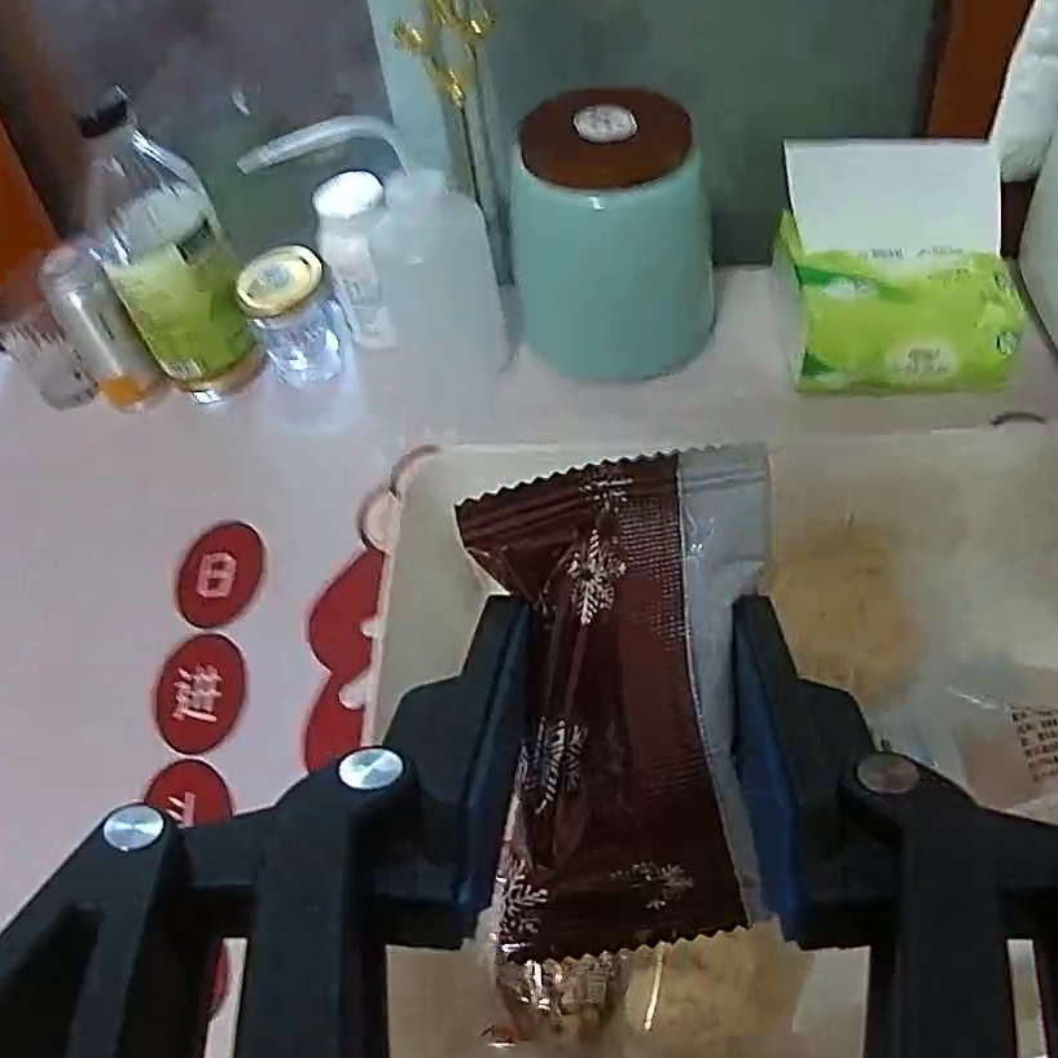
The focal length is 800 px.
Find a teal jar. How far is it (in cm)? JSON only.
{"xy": [615, 245], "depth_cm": 37.5}
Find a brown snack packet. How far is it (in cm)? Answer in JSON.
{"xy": [609, 711], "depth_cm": 10.7}
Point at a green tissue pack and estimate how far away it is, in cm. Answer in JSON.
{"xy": [900, 310], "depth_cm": 39.1}
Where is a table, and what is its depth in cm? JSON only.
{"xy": [39, 582], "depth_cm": 37.1}
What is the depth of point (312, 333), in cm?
44.0
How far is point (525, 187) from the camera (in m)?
0.373
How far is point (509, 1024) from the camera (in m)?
0.233
